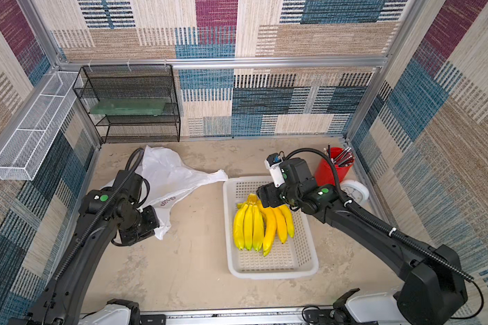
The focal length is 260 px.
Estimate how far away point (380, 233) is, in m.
0.487
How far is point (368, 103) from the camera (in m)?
1.103
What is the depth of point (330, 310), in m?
0.772
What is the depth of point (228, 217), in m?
0.858
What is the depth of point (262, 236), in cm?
85.2
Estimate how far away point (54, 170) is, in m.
0.935
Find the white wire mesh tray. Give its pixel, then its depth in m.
(44, 129), 0.724 m
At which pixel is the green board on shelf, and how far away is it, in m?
(104, 107), 1.006 m
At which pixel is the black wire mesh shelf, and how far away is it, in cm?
(137, 103), 106.0 cm
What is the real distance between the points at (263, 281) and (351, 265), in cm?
29.6
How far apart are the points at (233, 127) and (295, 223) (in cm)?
54.0
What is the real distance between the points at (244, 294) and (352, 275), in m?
0.358
